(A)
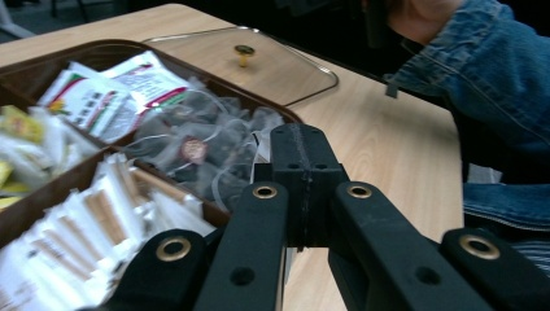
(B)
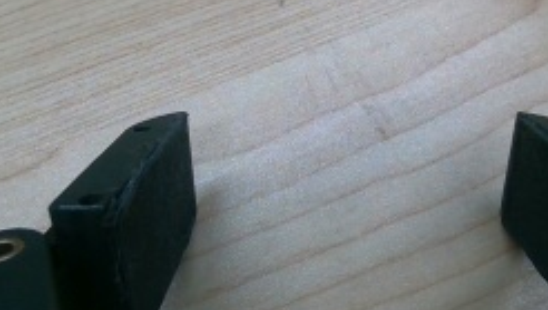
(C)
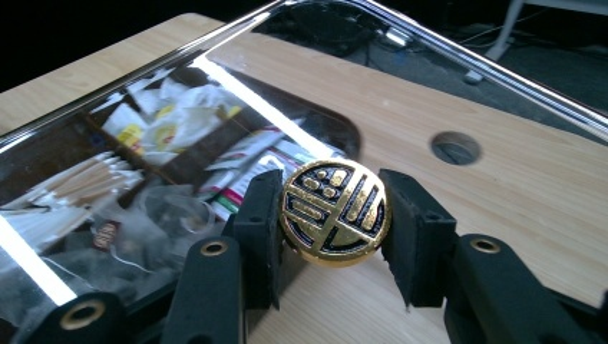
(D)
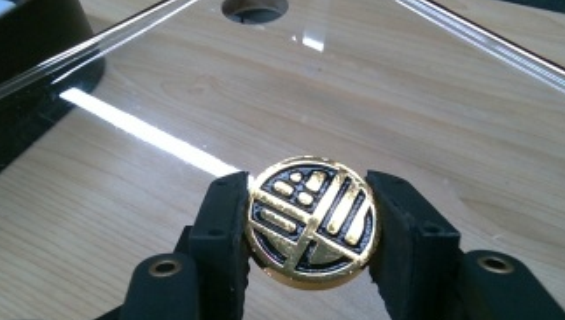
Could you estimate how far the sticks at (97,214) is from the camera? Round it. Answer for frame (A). 18 centimetres
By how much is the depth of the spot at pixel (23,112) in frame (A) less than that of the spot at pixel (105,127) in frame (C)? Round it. 8 centimetres
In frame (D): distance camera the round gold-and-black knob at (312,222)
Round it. 8 centimetres
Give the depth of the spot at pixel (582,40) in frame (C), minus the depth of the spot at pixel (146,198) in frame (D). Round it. 147 centimetres
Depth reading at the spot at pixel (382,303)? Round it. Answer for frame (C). 22 centimetres
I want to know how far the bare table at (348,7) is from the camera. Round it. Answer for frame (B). 13 centimetres
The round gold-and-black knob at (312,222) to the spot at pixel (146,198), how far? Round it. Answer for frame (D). 12 centimetres
